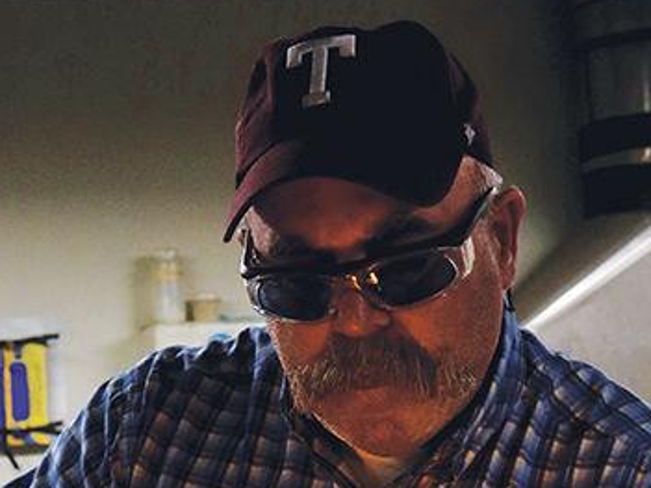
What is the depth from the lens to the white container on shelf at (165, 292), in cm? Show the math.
Opposite edges: (167, 250), (167, 326)
Physical size across the view ≈ 21.0 cm
Apparent size = 326 − 250 = 76 px
Focal length ≈ 1770 px
Depth = focal length × physical size ÷ apparent size = 1770 × 21.0 ÷ 76 = 489.1 cm
